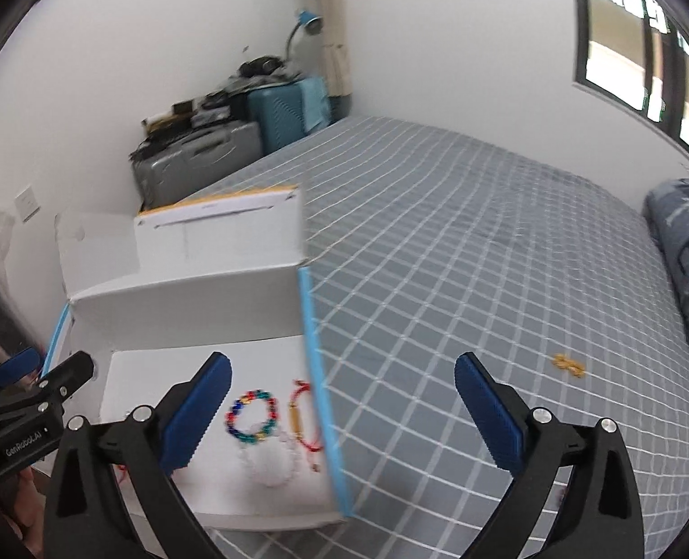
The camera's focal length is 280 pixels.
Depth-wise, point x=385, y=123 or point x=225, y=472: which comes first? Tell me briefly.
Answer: The nearer one is point x=225, y=472.
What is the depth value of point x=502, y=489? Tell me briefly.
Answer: Maybe 19.7 cm.
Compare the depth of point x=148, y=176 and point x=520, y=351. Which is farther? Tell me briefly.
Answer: Point x=148, y=176 lies farther out.
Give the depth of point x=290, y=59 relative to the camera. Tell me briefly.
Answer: About 103.3 cm from the camera.
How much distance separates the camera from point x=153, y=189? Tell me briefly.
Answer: It's roughly 65.9 cm from the lens.
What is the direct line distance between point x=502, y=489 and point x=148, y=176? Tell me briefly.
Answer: I'd say 102.8 cm.
